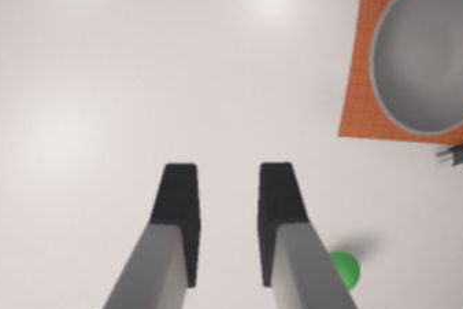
What direction, left or right, puts the gripper in line with the plug? right
What direction, left or right, puts the gripper in line with the ball at column 347, row 268? right
What direction, left or right, puts the gripper in line with the bowl at column 433, row 55? right
What direction, left or right, puts the gripper in line with the spot at column 129, row 203? left
